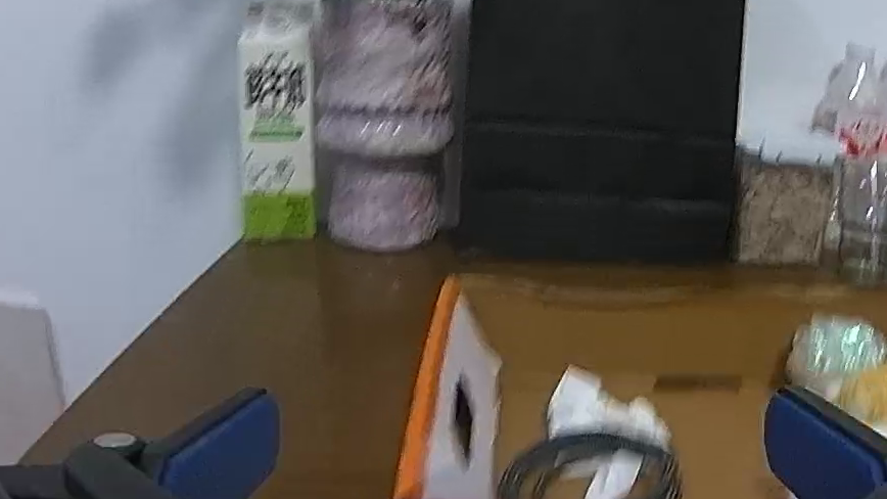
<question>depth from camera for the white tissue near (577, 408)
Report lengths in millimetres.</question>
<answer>Approximately 409 millimetres</answer>
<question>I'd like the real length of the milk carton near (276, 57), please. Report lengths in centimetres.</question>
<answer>Approximately 23.1 centimetres</answer>
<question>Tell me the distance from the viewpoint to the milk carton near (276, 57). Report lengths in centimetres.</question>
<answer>Approximately 68.8 centimetres</answer>
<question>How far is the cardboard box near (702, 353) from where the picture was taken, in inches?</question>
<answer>Approximately 18.6 inches</answer>
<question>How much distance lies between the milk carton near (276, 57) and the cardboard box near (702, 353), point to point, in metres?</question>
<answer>Approximately 0.471 metres</answer>
